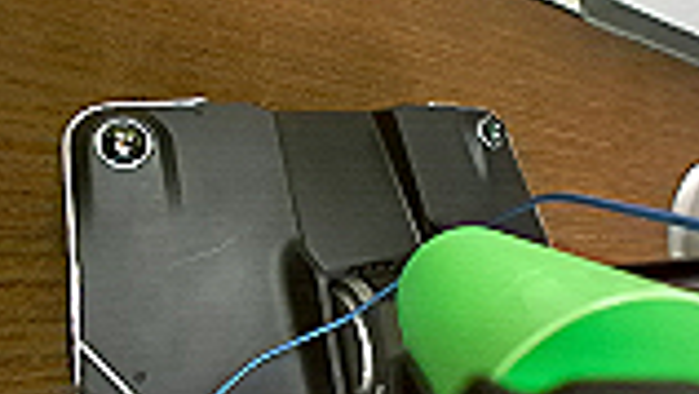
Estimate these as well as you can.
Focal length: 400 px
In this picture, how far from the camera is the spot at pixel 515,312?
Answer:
13.1 cm
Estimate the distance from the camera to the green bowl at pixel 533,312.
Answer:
12.8 cm
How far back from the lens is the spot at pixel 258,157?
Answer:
47.4 cm
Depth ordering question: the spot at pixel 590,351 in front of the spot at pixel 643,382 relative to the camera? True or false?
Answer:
False
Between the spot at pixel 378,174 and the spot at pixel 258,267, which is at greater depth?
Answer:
The spot at pixel 378,174
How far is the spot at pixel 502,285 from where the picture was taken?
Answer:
14.2 cm
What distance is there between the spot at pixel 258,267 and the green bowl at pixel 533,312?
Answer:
34.2 cm
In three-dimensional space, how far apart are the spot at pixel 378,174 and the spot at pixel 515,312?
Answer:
46.6 cm
